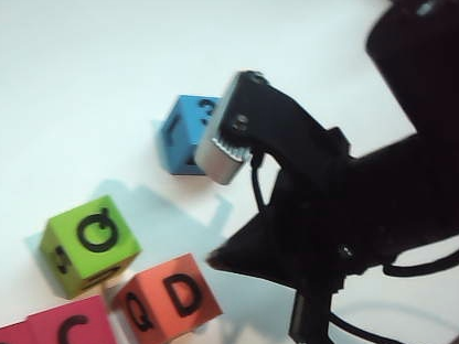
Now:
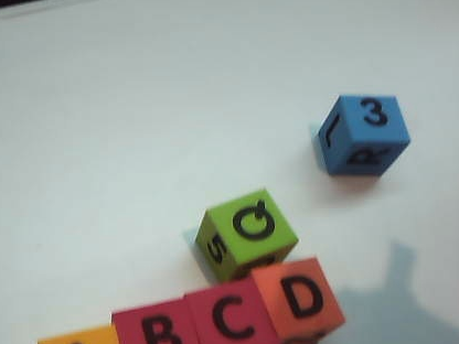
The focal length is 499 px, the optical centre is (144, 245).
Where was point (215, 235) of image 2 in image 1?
[58, 246]
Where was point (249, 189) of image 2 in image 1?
[92, 194]
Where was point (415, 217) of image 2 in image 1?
[246, 215]
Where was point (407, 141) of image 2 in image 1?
hidden
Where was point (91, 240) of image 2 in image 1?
out of view
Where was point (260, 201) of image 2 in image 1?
[104, 208]
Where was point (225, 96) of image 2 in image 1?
[66, 86]
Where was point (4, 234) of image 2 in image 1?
out of view
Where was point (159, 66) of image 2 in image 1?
out of view
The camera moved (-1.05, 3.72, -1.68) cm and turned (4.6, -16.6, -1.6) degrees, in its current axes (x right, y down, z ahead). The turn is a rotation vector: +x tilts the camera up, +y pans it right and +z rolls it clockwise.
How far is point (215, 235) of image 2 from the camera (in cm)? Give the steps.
Match in image 1: (58, 246)
Lens distortion: small
With the camera's turn undone = (58, 246) rotated by (-4.6, 16.6, 1.6) degrees = (203, 286)
Parallax in y = 286 − 235 = 51 px
Pixels from centre = 286 − 245 = 41 px
Depth = (focal length × move down − pixels from centre × move ahead) ÷ parallax = (499 × 3.72 − 41 × (-1.68)) ÷ 51 = (1856.28 − (-68.88)) ÷ 51 = 1925.16 ÷ 51 = 37.7 cm
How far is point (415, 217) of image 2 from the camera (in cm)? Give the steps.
Match in image 1: (246, 215)
Lens distortion: small
With the camera's turn undone = (246, 215) rotated by (-4.6, 16.6, 1.6) degrees = (411, 260)
Parallax in y = 260 − 217 = 43 px
Pixels from centre = 260 − 245 = 15 px
Depth = (focal length × move down − pixels from centre × move ahead) ÷ parallax = (499 × 3.72 − 15 × (-1.68)) ÷ 43 = (1856.28 − (-25.2)) ÷ 43 = 1881.48 ÷ 43 = 43.8 cm
